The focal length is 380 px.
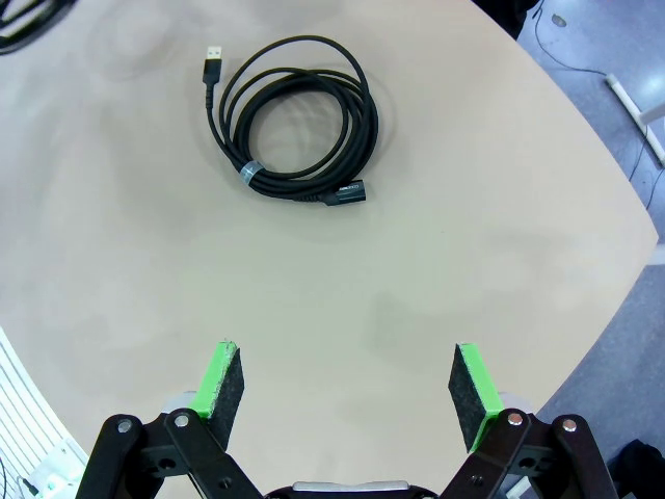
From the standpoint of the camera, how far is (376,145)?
0.301 m

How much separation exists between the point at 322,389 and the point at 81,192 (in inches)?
11.05

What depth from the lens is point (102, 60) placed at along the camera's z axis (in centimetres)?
30.0

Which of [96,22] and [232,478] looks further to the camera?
[96,22]

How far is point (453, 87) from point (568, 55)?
1516 millimetres

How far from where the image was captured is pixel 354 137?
11.14 inches

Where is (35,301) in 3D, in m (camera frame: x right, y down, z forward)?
(-0.292, 0.043, 0.286)

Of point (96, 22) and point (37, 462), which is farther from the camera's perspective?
point (37, 462)

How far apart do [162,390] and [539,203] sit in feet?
1.216

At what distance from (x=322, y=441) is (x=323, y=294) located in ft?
0.406

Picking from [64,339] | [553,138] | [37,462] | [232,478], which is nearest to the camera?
[232,478]

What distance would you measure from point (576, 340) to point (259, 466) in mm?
310

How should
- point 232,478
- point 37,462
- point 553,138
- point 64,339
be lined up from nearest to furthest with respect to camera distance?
1. point 232,478
2. point 64,339
3. point 553,138
4. point 37,462

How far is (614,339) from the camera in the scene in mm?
1196

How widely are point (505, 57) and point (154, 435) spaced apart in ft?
1.305

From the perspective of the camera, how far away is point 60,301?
11.32 inches

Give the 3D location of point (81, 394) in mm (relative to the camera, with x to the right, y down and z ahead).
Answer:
(-238, 129, 283)

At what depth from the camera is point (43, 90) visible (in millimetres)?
297

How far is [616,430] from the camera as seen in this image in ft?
3.859

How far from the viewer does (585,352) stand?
0.977 feet

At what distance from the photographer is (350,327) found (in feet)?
0.964

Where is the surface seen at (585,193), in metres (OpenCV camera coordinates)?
(0.245, -0.062, 0.305)
